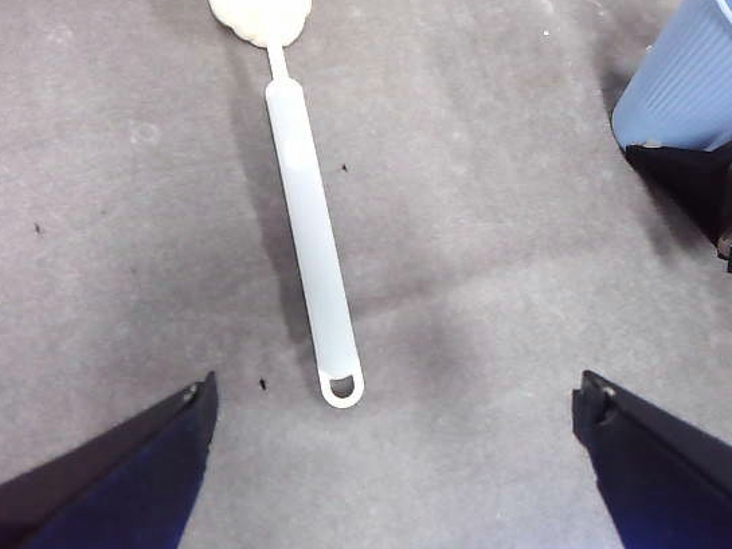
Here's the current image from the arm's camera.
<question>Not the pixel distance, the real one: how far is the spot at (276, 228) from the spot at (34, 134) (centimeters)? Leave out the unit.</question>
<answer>12.2</answer>
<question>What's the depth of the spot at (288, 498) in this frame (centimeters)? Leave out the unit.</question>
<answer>26.1</answer>
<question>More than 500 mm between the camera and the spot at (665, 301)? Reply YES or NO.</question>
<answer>NO</answer>
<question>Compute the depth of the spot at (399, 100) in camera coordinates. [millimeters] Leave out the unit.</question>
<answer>347</answer>
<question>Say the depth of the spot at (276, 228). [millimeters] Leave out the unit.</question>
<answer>305</answer>
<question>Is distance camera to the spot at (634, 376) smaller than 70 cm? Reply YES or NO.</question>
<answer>YES</answer>
